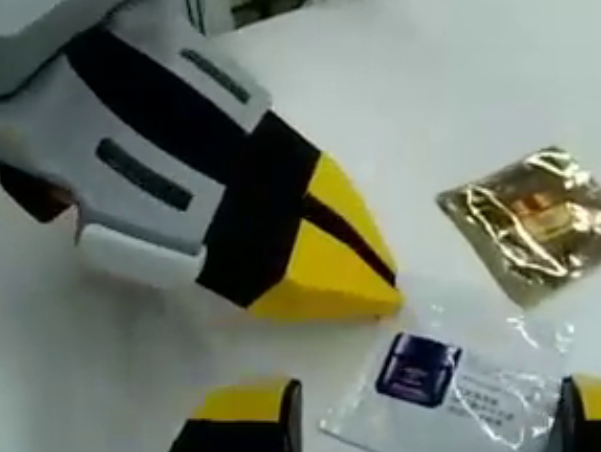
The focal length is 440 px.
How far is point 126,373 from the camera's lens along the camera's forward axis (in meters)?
0.160

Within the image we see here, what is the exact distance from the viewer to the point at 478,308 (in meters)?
0.140

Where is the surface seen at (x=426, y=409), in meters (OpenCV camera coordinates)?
(0.035, 0.056, 0.123)

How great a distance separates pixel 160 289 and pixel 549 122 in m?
0.203

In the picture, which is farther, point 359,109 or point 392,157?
point 359,109

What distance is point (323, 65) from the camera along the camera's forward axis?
0.937ft

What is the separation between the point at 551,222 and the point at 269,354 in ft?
0.389

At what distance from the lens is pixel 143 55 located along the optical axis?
0.118m

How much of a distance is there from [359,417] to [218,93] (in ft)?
0.348

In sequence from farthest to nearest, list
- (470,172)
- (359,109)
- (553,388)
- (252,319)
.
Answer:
(359,109) → (470,172) → (252,319) → (553,388)

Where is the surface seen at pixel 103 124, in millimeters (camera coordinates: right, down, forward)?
(-50, -23, 101)

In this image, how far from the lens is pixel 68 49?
101 mm

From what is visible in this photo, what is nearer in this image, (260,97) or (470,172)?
(260,97)

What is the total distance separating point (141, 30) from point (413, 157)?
5.29 inches

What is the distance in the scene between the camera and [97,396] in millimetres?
156

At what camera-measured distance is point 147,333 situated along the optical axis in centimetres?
17.0

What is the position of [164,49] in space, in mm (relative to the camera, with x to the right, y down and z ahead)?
(-44, -51, 123)

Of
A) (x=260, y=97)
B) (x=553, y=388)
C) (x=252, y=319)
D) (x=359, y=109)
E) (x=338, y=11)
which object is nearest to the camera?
(x=553, y=388)

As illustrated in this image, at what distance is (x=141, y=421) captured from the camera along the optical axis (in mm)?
144

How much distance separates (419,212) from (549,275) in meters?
0.059

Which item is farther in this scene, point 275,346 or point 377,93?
point 377,93

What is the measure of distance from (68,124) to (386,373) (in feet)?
0.376

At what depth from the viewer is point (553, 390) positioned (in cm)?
11.2
